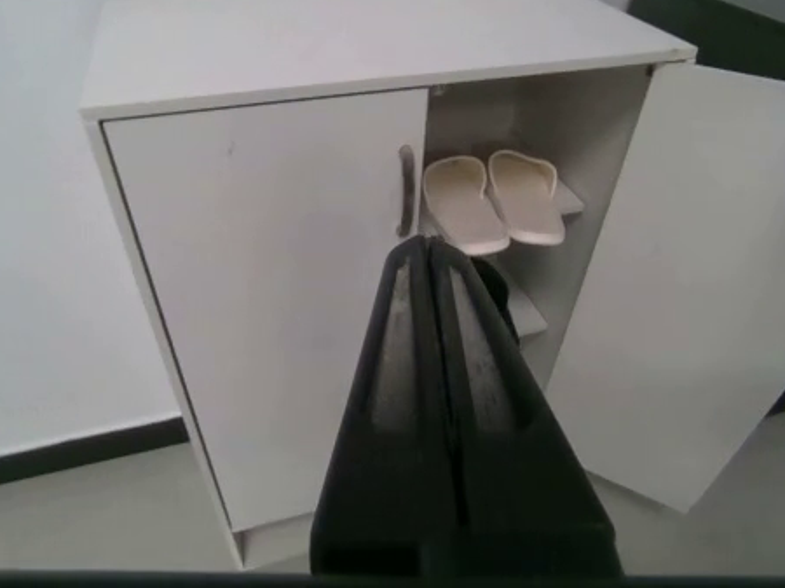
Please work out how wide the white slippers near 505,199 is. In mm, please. 134
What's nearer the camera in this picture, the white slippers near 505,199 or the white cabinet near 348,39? white cabinet
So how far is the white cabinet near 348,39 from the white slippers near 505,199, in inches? 9.4
